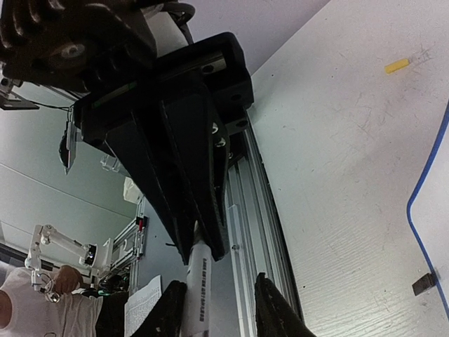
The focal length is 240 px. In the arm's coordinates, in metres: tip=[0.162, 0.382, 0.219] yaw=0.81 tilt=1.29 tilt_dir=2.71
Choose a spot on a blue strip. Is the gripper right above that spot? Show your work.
Blue strip: pixel (418, 187)
Where the gripper would land: (224, 289)
Offset right in the image ≈ 0.095 m
Offset up in the image ≈ 0.093 m
Image right, in the arm's axes = (cos(yaw), sin(yaw)) = (cos(0.81), sin(0.81)) = (0.689, 0.724)
Image up, in the arm's axes = (-sin(yaw), cos(yaw)) = (-0.724, 0.689)
Move = offset right × image right + offset up × image up = 0.095 × (0.689, 0.724) + 0.093 × (-0.724, 0.689) = (-0.002, 0.133) m
New position = tip + move = (0.162, 0.382) + (-0.002, 0.133) = (0.160, 0.515) m
Distance to move = √((-0.002)² + 0.133²) = 0.133 m
Lined up (within 0.02 m)? 0.133 ≥ 0.02, so no
